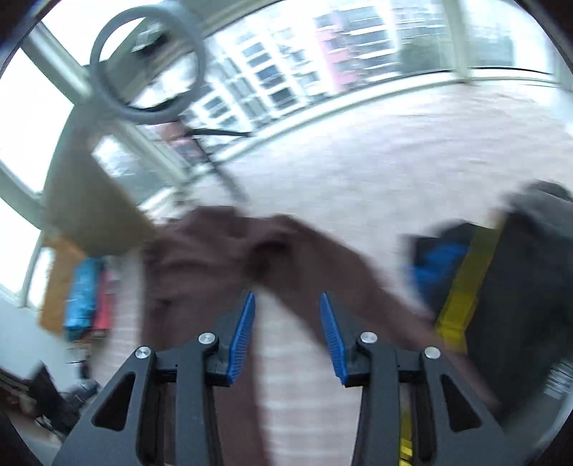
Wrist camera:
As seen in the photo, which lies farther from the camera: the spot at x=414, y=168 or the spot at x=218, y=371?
spot at x=414, y=168
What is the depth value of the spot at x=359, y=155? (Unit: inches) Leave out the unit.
14.5
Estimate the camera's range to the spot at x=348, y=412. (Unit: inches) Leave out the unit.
7.3
